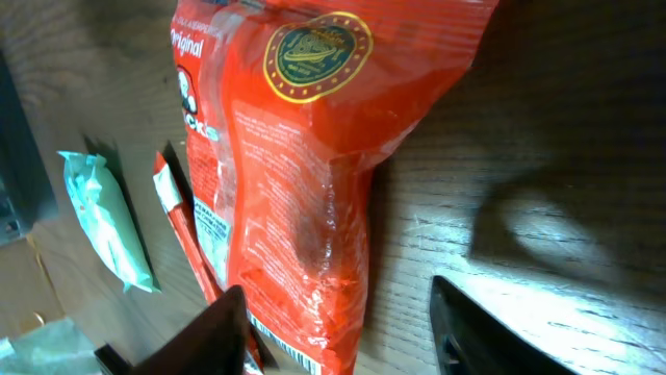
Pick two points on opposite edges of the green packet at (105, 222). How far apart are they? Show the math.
Real span ≈ 12.1 cm
Edge pixels: (78, 153), (131, 285)
Span in pixels = √((131 − 78)² + (285 − 153)²) = 142 px
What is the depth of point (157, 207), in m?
0.246
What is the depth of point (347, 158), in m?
0.076
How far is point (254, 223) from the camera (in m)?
0.108
